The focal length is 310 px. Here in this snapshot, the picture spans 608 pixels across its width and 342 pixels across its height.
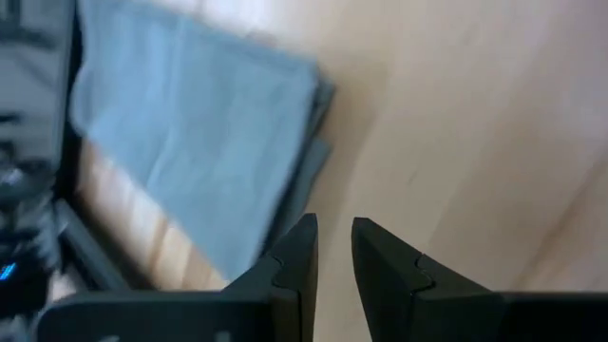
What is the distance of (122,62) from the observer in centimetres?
23.5

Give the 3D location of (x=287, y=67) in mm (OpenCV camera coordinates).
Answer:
(-9, -50, 146)

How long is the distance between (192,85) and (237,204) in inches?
3.19

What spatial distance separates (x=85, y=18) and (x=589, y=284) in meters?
0.352

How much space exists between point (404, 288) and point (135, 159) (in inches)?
9.37

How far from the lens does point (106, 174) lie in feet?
0.917

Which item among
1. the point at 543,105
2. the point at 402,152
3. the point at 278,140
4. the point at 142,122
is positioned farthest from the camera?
the point at 142,122

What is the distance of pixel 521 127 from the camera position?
0.104m

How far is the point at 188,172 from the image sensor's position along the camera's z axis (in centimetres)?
20.0

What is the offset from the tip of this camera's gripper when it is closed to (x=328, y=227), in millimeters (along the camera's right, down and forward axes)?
(0, 7, 42)

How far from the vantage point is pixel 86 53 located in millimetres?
258

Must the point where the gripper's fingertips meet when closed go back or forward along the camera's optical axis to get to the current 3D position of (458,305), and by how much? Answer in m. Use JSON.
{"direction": "back", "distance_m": 0.066}

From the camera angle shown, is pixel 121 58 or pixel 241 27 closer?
pixel 241 27

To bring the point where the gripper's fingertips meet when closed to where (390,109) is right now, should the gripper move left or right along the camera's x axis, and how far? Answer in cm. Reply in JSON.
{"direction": "right", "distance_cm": 2.5}

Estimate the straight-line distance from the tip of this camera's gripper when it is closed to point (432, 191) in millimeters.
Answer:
44

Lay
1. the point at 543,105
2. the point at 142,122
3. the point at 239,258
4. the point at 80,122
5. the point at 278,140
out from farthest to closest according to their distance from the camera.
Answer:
the point at 80,122 > the point at 142,122 > the point at 239,258 > the point at 278,140 > the point at 543,105

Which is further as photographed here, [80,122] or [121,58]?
[80,122]

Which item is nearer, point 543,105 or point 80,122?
point 543,105

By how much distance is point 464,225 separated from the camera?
0.384 ft

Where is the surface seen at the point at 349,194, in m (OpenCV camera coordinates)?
(0.020, 0.010, 0.144)

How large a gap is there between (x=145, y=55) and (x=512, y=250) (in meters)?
0.244

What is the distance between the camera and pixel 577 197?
0.320ft

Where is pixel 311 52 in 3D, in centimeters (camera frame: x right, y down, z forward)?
(0.2, -5.9, 14.9)

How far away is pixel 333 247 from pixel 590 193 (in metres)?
0.099

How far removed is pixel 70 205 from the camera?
12.04 inches

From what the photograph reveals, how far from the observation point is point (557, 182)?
0.328 feet

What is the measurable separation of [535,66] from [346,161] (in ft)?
0.254
